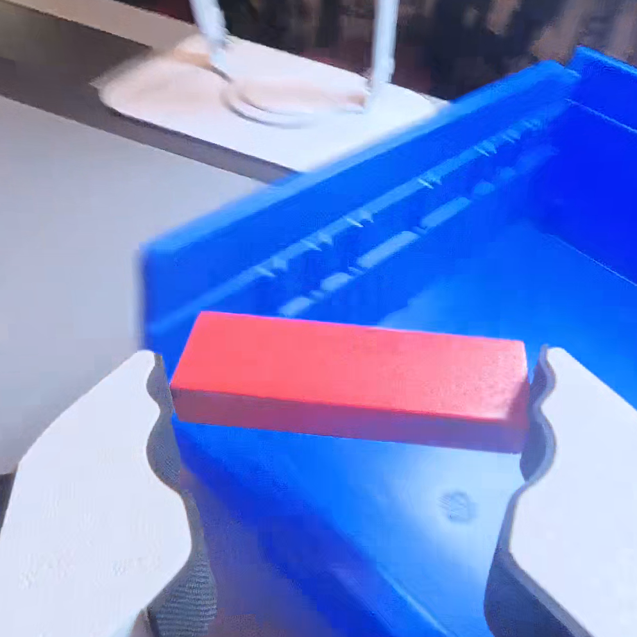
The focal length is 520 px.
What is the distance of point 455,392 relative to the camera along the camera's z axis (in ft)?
0.404

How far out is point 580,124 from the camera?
0.309m

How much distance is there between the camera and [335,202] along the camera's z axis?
200 millimetres

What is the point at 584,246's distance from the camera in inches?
13.16

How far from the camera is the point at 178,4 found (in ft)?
6.786

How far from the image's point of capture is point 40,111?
40.4 cm

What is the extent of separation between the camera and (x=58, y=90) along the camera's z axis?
428 mm

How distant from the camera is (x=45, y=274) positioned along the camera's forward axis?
0.950 ft

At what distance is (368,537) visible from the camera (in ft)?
0.644
